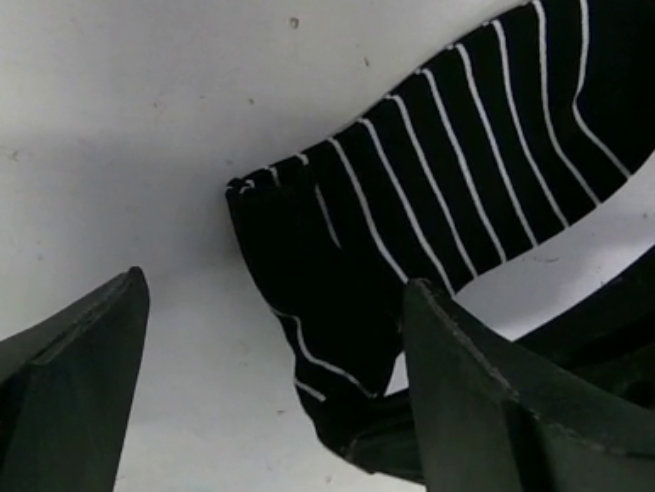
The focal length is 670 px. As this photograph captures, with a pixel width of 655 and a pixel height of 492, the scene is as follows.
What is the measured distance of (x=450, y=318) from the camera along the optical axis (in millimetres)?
116

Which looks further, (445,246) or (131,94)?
(445,246)

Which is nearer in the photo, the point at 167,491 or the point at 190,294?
the point at 190,294

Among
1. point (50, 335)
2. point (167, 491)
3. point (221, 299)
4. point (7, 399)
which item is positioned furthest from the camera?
point (167, 491)

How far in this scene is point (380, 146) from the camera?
0.192 m

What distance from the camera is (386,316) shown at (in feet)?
0.661

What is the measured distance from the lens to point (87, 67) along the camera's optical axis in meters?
0.150

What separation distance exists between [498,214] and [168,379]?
11.7cm

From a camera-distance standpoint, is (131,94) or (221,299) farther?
(221,299)

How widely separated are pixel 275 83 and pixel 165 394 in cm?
9.8

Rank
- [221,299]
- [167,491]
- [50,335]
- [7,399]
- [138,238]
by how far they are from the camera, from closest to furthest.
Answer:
1. [7,399]
2. [50,335]
3. [138,238]
4. [221,299]
5. [167,491]

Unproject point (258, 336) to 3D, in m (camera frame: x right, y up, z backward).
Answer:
(-0.021, -0.028, -0.207)

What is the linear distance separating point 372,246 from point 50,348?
11.7 centimetres

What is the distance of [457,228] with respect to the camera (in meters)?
0.215

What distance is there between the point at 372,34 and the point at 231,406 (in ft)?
0.401

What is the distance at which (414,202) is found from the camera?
0.200 meters

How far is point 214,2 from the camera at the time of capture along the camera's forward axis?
0.515 ft

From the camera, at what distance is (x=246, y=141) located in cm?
17.7

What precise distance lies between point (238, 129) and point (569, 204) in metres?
0.123

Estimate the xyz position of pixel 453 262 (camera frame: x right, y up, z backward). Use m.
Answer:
(0.041, -0.005, -0.218)

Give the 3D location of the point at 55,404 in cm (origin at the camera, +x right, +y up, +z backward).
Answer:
(-3.9, -2.3, -9.5)

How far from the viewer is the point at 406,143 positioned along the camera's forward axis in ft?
0.639

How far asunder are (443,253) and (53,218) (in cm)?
11.8
